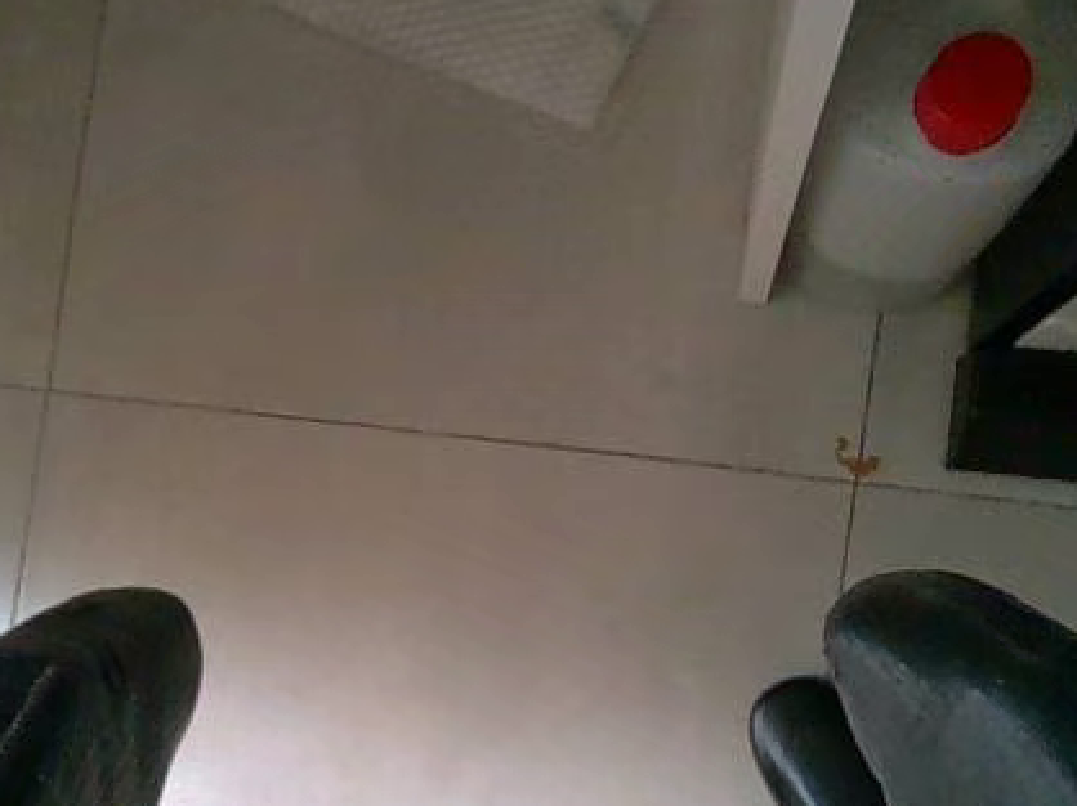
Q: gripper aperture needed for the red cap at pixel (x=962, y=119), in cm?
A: 4.2 cm wide.
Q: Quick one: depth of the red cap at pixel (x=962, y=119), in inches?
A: 16.3 in, roughly.
